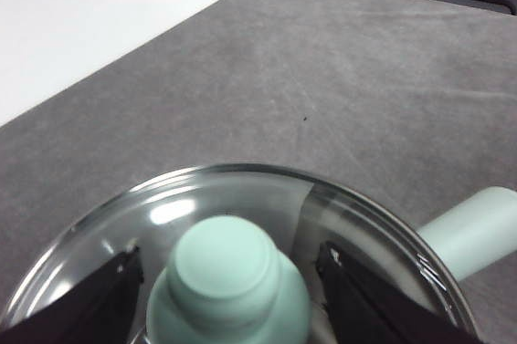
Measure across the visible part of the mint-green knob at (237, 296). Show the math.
Actual span ≈ 4.7 cm
Endpoints: (150, 296), (308, 296)
Apparent span = 308 − 150 = 158 px
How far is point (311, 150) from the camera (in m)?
0.422
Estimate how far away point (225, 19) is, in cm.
67.2
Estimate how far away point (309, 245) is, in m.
0.186
